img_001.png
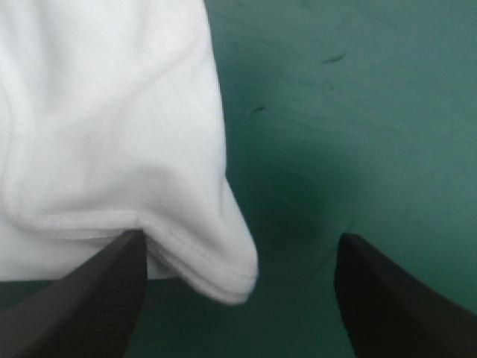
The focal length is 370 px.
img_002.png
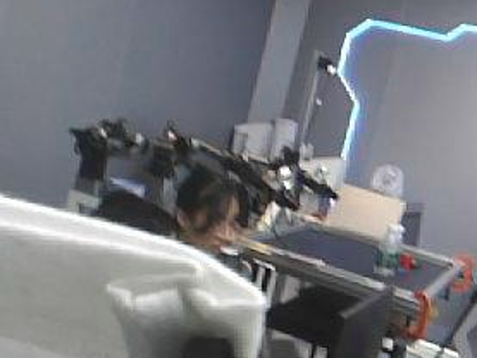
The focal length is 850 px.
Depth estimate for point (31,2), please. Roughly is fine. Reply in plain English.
3450 mm or so.
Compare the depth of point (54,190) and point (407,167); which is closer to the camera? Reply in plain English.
Point (54,190).
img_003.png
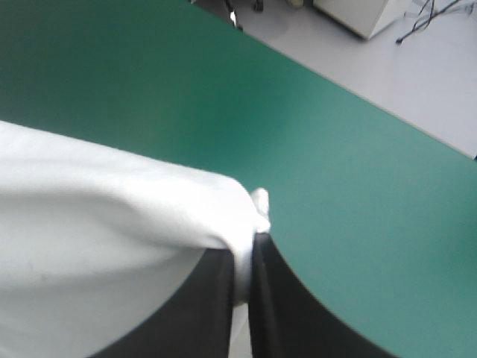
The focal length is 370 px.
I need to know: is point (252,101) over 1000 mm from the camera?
No
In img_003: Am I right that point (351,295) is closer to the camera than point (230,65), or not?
Yes
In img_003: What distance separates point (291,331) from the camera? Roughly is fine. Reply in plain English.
I'd estimate 68 mm.
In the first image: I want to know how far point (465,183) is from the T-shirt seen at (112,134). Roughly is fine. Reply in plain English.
It comes to 126 mm.
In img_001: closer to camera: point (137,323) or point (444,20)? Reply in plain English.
Point (444,20) is closer.
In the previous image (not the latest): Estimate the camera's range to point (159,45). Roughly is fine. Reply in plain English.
4379 mm.
